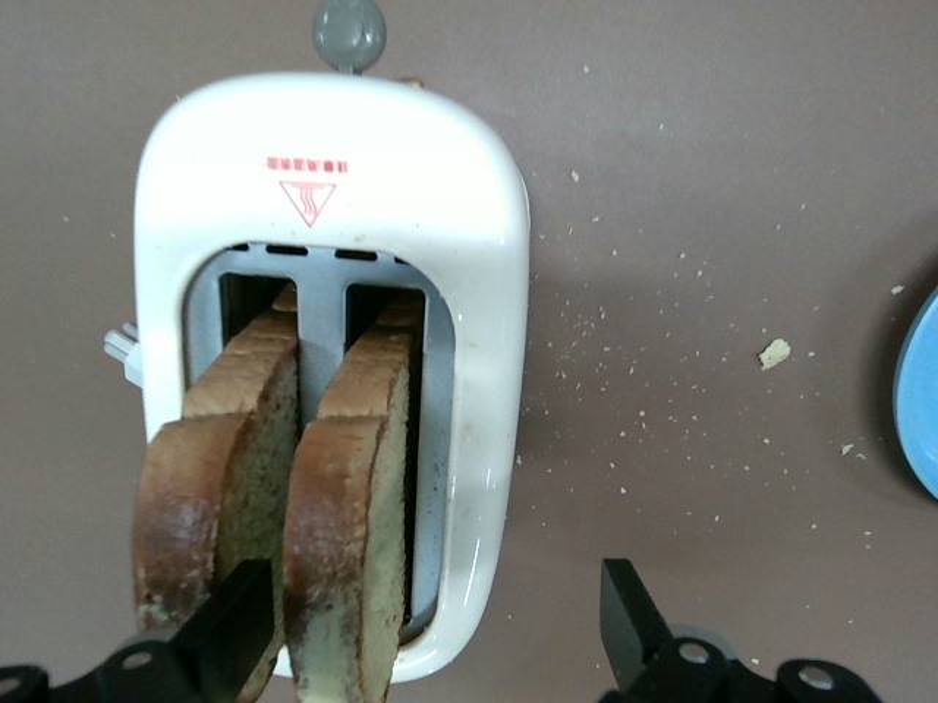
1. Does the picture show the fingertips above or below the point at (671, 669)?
above
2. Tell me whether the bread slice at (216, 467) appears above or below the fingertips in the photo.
above
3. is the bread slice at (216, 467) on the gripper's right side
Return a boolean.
false
